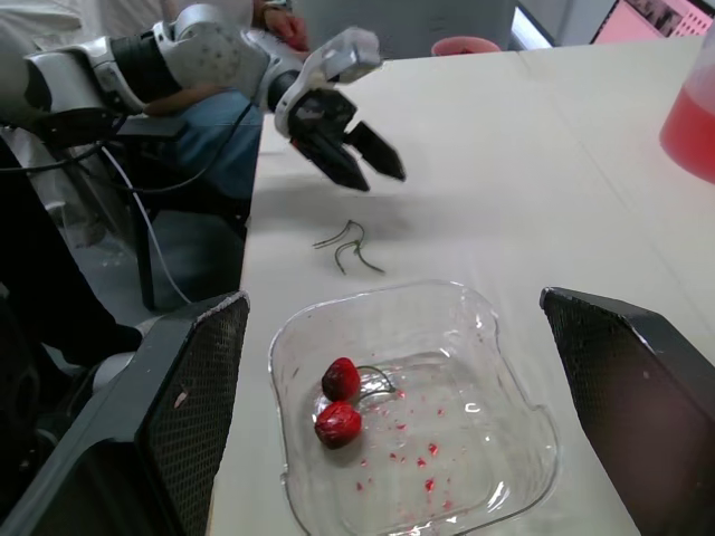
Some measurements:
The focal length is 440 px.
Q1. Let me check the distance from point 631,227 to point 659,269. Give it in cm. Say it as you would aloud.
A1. Six centimetres

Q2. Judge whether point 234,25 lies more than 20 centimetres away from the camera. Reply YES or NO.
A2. YES

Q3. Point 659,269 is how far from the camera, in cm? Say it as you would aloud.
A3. Thirty-nine centimetres

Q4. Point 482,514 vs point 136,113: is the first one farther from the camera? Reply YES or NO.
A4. NO

